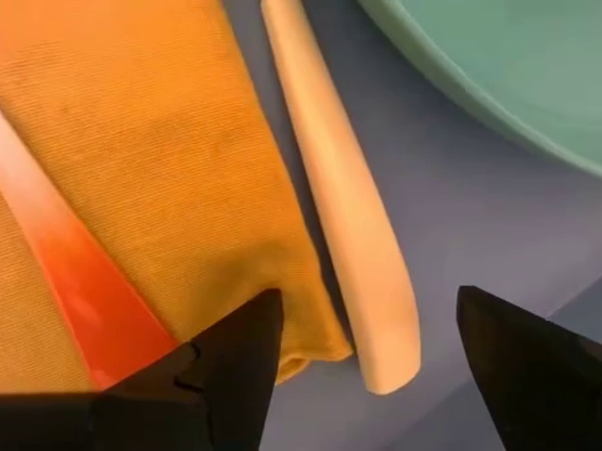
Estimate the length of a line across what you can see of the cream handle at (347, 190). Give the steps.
Physical span ≈ 1.7 cm
Opposite edges: (315, 199), (373, 183)
Span in the image = √((373 - 315)² + (199 - 183)²) = 60 px
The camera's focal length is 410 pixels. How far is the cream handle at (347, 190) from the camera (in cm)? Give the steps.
Distance = focal length · physical span / span in the image = 410 · 1.7 / 60 = 11.6 cm
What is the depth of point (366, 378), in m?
0.120
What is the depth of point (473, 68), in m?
0.124
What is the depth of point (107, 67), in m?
0.094
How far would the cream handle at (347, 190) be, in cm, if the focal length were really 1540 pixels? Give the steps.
Distance = focal length · physical span / span in the image = 1540 · 1.7 / 60 = 43.6 cm
